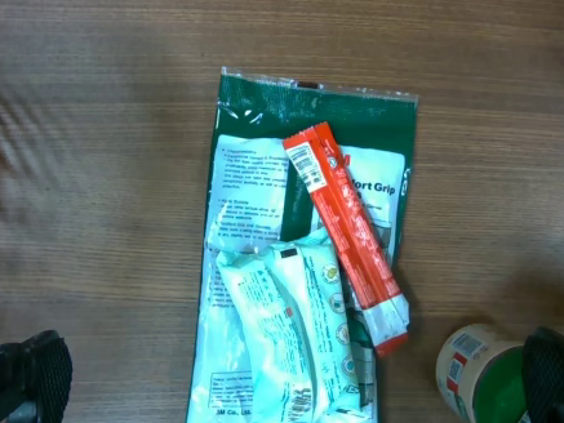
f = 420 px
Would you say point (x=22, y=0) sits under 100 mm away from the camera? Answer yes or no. no
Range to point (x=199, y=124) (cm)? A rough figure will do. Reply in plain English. Seen from the camera, point (x=199, y=124) lies at a depth of 30 cm.
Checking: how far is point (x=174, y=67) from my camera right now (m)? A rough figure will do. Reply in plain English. In camera coordinates, point (x=174, y=67) has a depth of 0.30 m.
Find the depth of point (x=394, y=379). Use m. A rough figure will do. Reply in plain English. Point (x=394, y=379) is at a depth of 0.30 m.
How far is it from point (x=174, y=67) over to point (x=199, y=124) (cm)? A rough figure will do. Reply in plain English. The distance separating point (x=174, y=67) and point (x=199, y=124) is roughly 4 cm.
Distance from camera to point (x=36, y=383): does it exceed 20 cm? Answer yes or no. no
